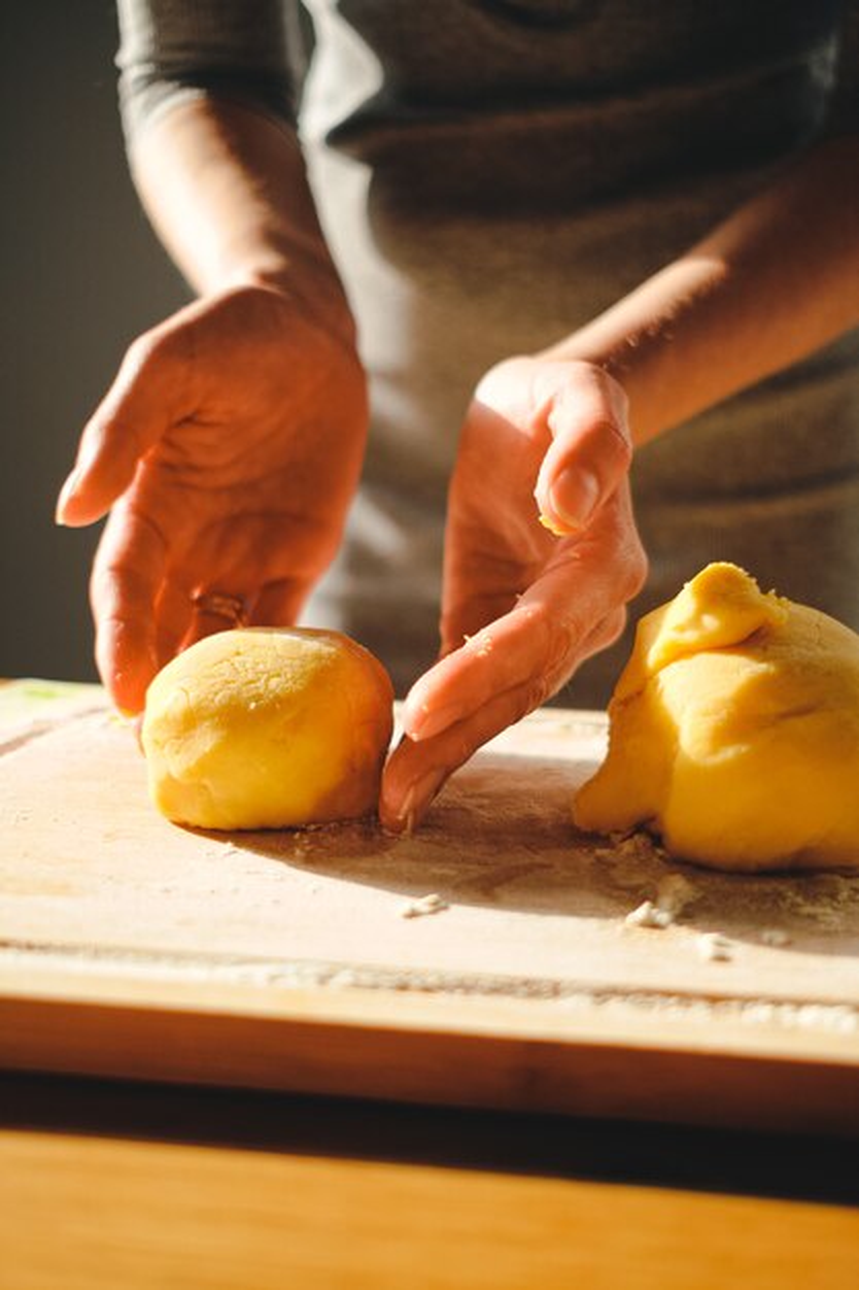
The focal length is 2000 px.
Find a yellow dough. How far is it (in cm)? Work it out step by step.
Position in the image: (268, 730)
Endpoints: (145, 751), (392, 709)
Span in the image = sqrt((392 - 145)^2 + (751 - 709)^2) = 251 px
Real span ≈ 8.5 cm
Depth = focal length * real span / span in the image = 2000 * 8.5 / 251 = 67.7 cm
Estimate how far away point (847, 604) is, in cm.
94.6
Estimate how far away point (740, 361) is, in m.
0.83
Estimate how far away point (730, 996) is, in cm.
56.4
